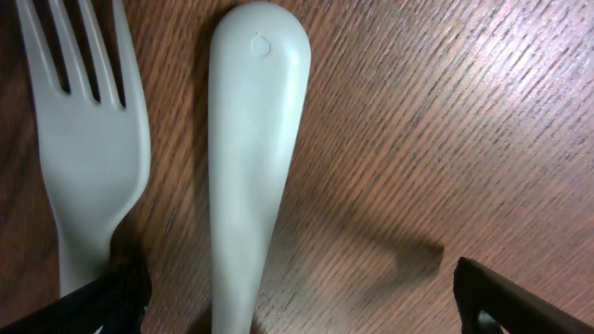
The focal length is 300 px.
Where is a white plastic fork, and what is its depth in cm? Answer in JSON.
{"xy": [83, 139], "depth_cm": 7.0}
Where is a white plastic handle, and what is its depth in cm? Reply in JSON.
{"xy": [255, 158], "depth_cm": 7.1}
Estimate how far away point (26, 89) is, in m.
0.070
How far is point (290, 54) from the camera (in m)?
0.063
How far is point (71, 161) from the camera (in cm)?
7.2
